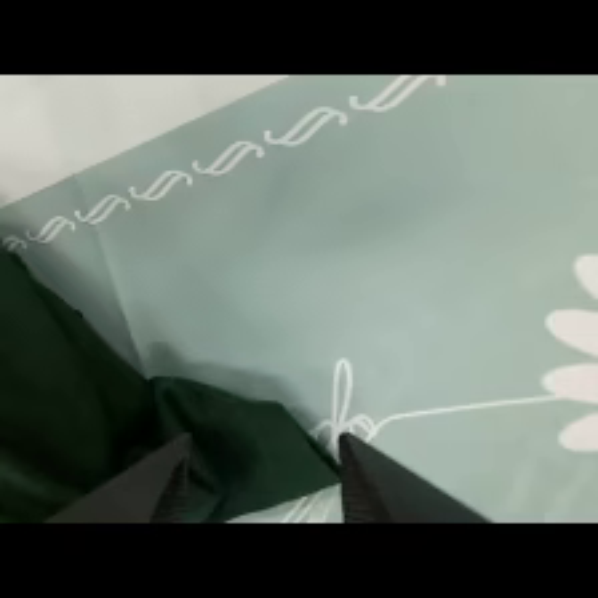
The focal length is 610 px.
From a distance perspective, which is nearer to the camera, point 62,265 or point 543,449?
point 543,449

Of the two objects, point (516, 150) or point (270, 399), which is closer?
point (516, 150)

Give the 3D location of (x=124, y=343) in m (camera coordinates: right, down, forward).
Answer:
(-0.069, 0.005, 0.310)

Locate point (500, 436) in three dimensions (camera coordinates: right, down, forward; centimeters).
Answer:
(9.3, 4.0, 23.6)

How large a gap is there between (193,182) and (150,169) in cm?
2.3

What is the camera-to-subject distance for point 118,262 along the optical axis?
29.7 cm

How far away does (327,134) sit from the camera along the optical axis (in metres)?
0.233

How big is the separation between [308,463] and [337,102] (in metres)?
0.148

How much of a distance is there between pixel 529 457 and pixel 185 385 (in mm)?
151

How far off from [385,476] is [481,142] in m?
0.123

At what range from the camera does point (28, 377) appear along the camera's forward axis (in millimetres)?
273

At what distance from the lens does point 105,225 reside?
29.4 centimetres

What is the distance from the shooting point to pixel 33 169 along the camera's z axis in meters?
0.305

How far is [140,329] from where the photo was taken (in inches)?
11.90

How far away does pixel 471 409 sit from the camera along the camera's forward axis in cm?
23.8

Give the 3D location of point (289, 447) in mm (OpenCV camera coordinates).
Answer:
(13, 50, 267)

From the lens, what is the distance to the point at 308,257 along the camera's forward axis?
25.1cm

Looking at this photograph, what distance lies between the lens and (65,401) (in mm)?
277

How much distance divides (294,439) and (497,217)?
122 mm

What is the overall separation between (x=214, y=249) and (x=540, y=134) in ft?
0.441

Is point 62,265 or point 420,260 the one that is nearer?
point 420,260
